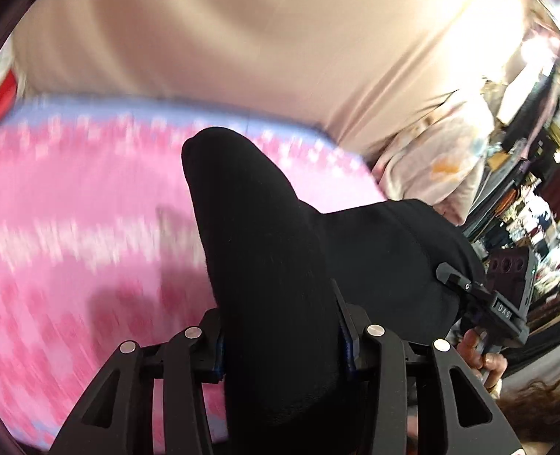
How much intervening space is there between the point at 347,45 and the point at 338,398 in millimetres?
577

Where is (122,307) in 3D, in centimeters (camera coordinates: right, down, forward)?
(-18.6, 9.3, 21.0)

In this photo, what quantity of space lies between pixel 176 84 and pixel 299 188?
1.285ft

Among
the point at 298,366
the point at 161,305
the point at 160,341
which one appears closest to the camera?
the point at 298,366

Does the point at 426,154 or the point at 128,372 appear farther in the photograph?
the point at 426,154

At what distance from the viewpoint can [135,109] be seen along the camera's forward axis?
0.41 m

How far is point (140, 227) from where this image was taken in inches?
11.02

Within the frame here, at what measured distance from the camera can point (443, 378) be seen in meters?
0.05

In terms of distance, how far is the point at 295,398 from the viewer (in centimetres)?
6.3

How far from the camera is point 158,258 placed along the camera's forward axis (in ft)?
0.89

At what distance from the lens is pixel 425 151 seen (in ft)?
2.12

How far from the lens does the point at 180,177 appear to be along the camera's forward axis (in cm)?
37.2

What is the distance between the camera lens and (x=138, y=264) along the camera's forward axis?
0.825 feet

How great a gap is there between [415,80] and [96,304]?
2.753 feet

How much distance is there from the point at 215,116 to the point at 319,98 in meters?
0.28

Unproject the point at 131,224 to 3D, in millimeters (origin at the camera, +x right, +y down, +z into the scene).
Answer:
(-212, -5, 275)

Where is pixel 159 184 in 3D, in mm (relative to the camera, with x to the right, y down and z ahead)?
(-202, -72, 340)

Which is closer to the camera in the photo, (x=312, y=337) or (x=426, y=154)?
(x=312, y=337)

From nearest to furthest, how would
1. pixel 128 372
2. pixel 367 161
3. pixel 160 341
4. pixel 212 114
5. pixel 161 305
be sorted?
pixel 128 372 → pixel 160 341 → pixel 161 305 → pixel 212 114 → pixel 367 161

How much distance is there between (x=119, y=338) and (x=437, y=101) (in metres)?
0.97

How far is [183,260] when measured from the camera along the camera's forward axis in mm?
288

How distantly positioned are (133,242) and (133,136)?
0.836 ft

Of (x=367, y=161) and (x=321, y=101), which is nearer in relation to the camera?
(x=321, y=101)
